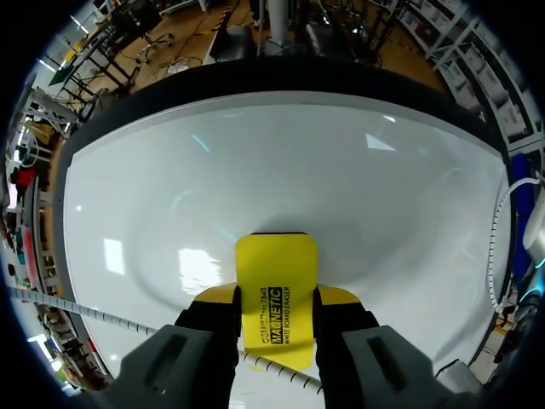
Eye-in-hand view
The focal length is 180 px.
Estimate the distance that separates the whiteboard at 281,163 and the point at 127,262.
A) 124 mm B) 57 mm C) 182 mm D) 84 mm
C)
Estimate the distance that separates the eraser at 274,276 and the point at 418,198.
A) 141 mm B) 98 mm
A)
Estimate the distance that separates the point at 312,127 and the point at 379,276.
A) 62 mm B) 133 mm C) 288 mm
B)
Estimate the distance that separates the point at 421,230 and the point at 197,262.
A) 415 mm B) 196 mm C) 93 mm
B)
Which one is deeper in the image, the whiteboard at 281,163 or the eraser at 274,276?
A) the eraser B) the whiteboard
B)
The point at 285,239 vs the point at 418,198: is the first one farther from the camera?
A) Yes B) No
B)
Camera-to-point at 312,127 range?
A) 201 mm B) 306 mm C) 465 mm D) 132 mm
D)
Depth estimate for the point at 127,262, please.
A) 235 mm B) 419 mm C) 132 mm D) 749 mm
C)
